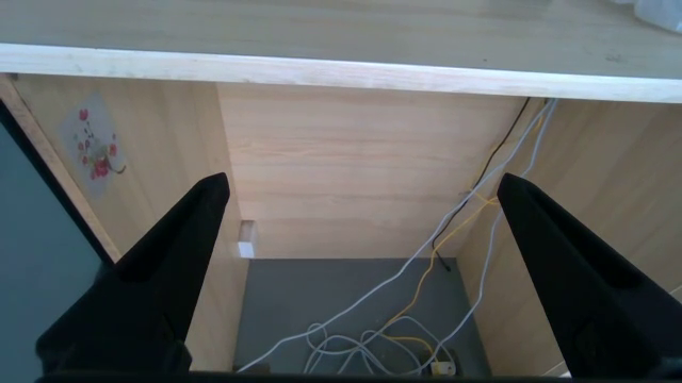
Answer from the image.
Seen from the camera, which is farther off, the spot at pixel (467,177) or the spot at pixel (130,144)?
spot at pixel (467,177)
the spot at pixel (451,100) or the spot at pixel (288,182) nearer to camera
spot at pixel (451,100)
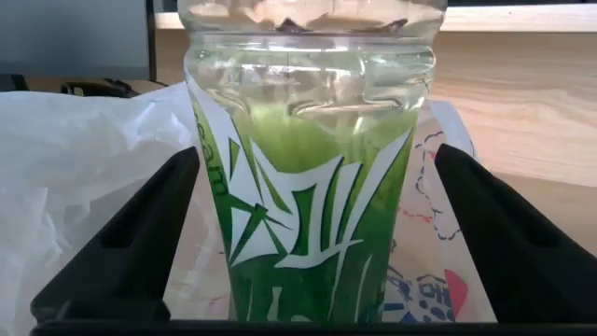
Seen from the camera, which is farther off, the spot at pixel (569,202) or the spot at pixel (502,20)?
spot at pixel (569,202)
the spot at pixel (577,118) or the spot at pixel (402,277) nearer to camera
spot at pixel (402,277)
